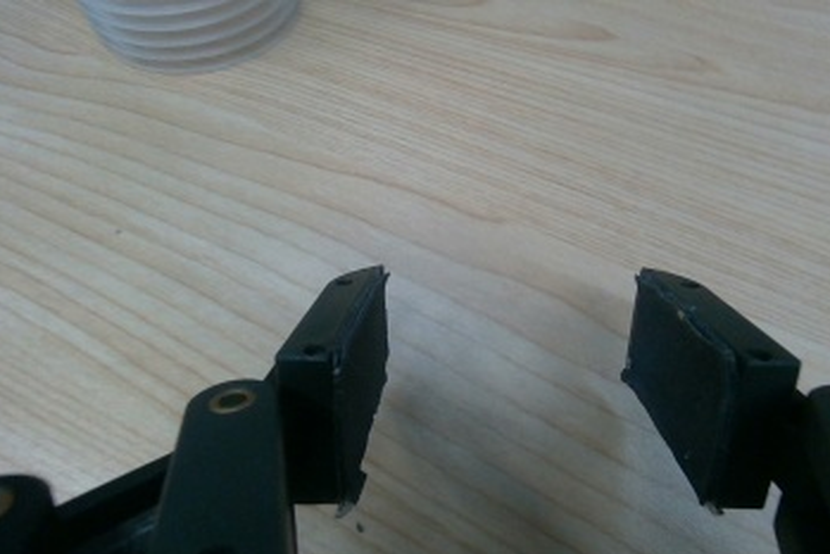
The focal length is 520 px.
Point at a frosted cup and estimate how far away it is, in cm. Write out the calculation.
Position in the image: (177, 36)
Edge pixels: (101, 36), (277, 36)
Apparent size = 277 - 101 = 176 px
True size ≈ 5.6 cm
Depth = focal length · true size / apparent size = 520 · 5.6 / 176 = 16.5 cm
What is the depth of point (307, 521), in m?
0.099
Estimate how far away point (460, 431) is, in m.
0.111
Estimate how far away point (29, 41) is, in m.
0.177
